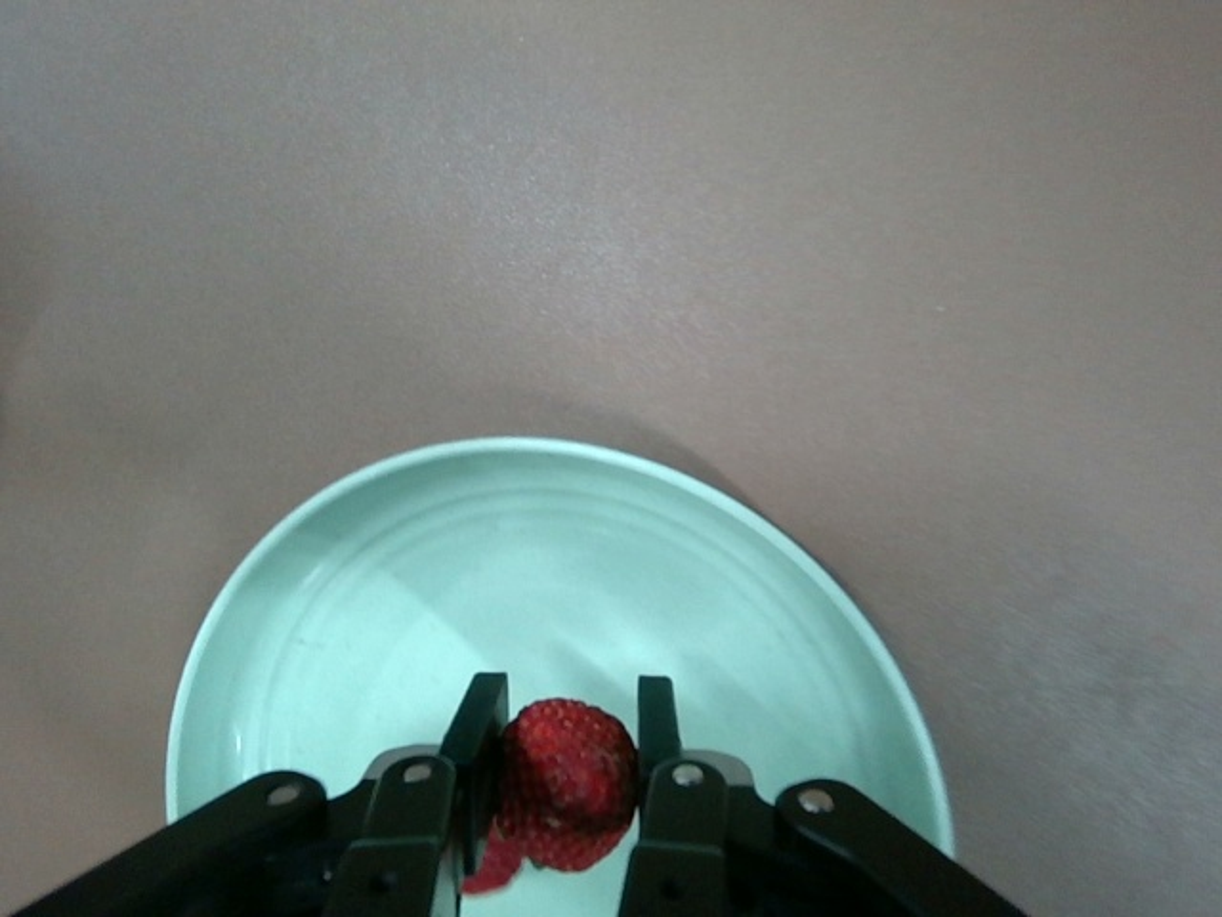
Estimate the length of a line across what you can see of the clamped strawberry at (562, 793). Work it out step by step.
Physical size ≈ 3.1 cm
Edges: (544, 867), (586, 703)
Size in pixels = √((586 − 544)² + (867 − 703)²) = 169 px
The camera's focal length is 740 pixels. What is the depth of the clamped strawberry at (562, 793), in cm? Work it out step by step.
Depth = focal length × physical size ÷ size in pixels = 740 × 3.1 ÷ 169 = 13.6 cm
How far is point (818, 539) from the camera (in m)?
0.189
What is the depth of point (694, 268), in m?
0.190
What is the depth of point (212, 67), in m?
0.209
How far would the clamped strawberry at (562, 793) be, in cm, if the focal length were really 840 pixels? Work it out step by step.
Depth = focal length × physical size ÷ size in pixels = 840 × 3.1 ÷ 169 = 15.4 cm
